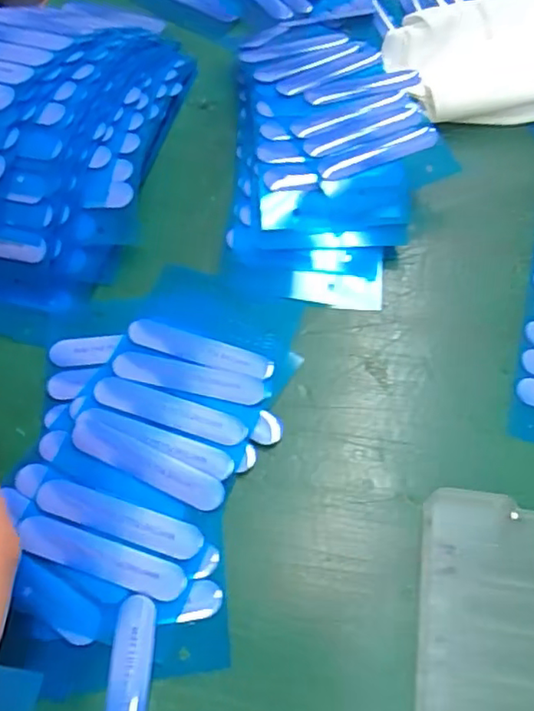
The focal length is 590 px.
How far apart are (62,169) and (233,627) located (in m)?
0.160

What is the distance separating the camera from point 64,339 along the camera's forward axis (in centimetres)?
21.5

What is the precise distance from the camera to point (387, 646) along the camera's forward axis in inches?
6.69

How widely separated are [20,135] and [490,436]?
19.3 centimetres

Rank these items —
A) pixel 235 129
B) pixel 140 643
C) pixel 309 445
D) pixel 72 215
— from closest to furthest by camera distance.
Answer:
pixel 140 643
pixel 309 445
pixel 72 215
pixel 235 129

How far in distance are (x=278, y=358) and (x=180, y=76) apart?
0.140m

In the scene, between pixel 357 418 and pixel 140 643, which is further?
pixel 357 418

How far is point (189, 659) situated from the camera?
17.2 centimetres

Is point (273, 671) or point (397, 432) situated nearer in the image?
point (273, 671)

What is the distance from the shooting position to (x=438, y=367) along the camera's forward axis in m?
0.207

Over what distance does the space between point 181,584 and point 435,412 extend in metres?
0.097

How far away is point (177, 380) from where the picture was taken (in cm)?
20.3

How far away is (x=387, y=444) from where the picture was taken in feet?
0.643

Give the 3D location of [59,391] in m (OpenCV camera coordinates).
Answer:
(-0.069, 0.012, 0.207)

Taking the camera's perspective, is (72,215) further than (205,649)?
Yes

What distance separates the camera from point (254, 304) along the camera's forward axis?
21.8cm

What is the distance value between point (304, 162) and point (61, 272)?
0.098 m

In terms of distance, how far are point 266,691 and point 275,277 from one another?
0.132 meters

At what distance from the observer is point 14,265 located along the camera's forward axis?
0.219m

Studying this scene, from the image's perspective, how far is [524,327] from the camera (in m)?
0.212

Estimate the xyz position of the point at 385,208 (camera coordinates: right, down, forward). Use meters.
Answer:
(0.045, -0.056, 0.221)

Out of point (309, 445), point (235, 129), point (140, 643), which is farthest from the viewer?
point (235, 129)

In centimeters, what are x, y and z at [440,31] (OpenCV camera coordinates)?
(8.1, -15.2, 26.5)
